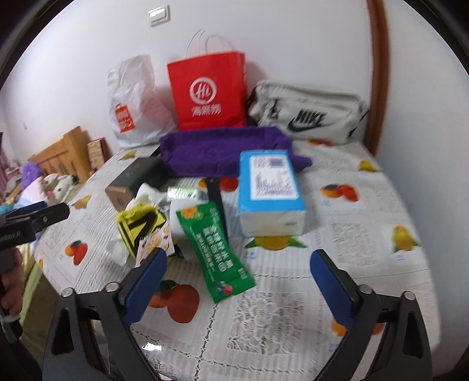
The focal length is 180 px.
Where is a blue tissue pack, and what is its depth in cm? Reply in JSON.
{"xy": [270, 190], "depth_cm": 24.6}
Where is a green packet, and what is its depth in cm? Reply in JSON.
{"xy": [217, 252], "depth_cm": 20.9}
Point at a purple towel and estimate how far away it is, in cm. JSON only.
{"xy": [223, 149], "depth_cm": 46.9}
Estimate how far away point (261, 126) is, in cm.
50.0
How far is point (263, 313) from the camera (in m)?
0.17
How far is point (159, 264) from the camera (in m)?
0.09
